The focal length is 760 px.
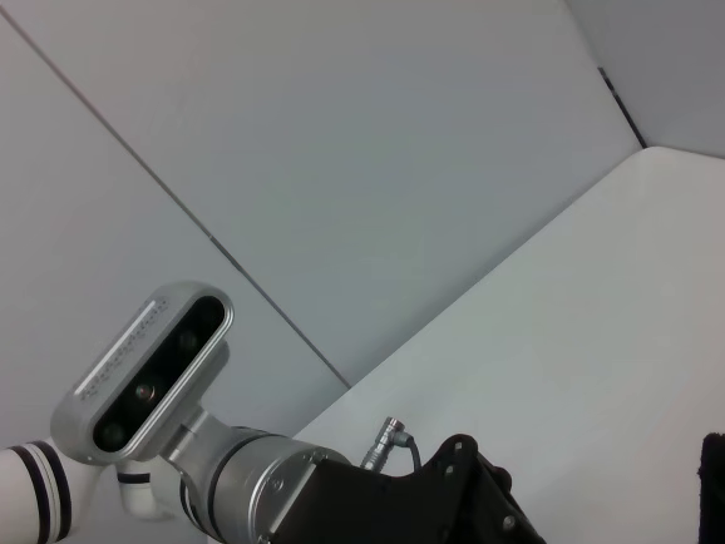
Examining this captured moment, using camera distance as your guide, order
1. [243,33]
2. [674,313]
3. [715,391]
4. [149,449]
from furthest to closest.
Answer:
[243,33] > [674,313] > [715,391] > [149,449]

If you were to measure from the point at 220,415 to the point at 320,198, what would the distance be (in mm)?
242

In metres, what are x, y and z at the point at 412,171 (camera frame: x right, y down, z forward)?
(0.049, -0.099, 0.744)

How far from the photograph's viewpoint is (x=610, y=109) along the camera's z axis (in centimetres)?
77.5

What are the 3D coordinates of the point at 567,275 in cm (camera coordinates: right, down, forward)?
(18.8, 0.3, 69.3)

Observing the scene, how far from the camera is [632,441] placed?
49.7 centimetres

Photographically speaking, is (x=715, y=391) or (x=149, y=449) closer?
(x=149, y=449)

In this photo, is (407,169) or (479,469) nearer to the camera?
(479,469)

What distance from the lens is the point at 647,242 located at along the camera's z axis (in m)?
0.655

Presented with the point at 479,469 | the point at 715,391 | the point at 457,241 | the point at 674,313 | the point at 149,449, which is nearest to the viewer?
the point at 479,469

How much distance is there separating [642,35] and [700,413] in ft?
1.124

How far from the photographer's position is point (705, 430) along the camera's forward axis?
46.8 centimetres

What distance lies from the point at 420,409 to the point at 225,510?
0.360 meters

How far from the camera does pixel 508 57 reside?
73.3 cm

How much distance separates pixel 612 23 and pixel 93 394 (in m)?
0.560

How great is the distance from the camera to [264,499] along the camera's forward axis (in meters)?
0.321

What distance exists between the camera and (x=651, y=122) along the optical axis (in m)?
0.745

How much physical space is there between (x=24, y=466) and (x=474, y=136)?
522 millimetres

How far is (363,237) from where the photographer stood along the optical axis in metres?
0.753

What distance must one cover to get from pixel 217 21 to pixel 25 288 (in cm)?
28.9

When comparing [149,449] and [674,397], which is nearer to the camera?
[149,449]

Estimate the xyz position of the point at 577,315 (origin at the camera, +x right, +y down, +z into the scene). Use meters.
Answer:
(0.182, 0.037, 0.638)

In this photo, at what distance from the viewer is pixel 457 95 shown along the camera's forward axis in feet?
2.404
